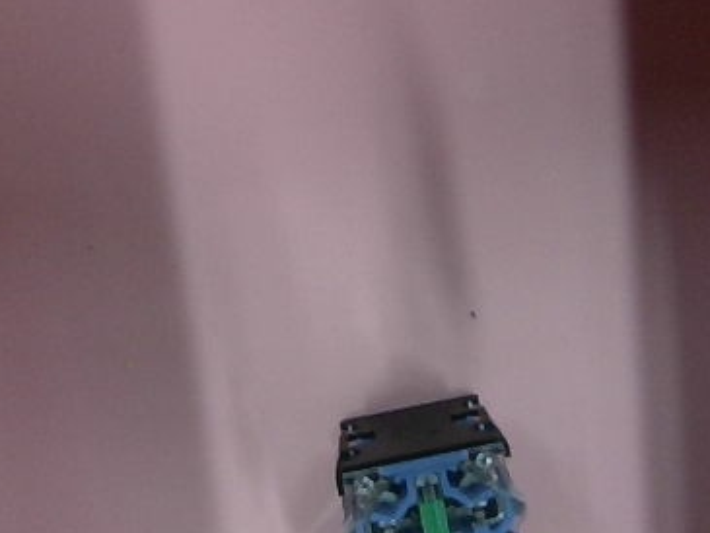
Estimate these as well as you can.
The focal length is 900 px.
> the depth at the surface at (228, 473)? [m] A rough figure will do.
0.20 meters, roughly.
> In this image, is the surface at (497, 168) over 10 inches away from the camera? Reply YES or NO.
NO
